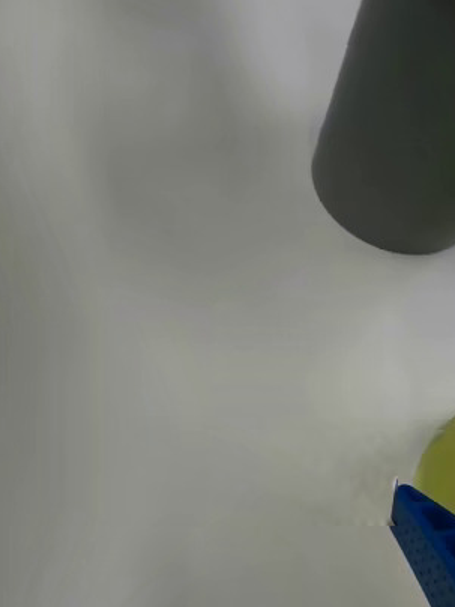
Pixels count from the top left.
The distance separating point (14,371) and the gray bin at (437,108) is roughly 32.8 centimetres.
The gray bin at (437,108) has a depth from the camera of 38.8 centimetres.
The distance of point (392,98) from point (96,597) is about 37.1 centimetres.
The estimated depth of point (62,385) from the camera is 40.7 centimetres.
